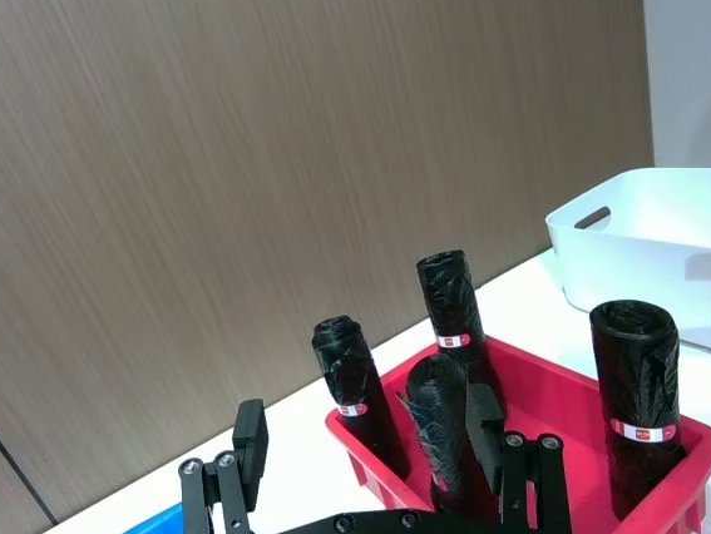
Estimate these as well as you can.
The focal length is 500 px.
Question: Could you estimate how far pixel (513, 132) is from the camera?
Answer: About 68.8 cm.

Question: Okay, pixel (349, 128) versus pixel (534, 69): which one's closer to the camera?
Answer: Pixel (349, 128).

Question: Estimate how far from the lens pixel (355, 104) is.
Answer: About 57.0 cm.

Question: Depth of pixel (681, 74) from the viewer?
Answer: About 74.1 cm.

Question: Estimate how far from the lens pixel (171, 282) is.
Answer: About 51.9 cm.

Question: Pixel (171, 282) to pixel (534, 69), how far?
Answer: About 55.7 cm.

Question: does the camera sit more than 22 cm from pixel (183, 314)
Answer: Yep.

